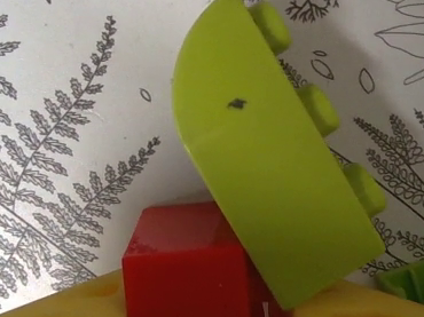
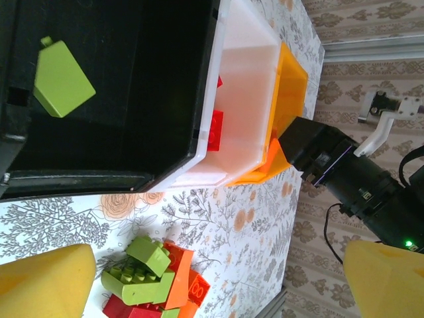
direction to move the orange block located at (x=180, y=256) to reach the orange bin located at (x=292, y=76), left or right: right
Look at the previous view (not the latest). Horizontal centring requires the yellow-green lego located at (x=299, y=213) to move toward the left.
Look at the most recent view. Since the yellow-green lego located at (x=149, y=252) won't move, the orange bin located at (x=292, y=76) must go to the left in the image to meet it.
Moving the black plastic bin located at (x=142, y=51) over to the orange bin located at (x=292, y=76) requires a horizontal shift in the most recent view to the right.
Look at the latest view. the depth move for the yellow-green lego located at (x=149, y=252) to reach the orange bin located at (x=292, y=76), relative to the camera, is farther
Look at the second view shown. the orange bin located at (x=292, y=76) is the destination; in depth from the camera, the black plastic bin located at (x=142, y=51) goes farther
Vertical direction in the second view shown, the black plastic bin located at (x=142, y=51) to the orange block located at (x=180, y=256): down.
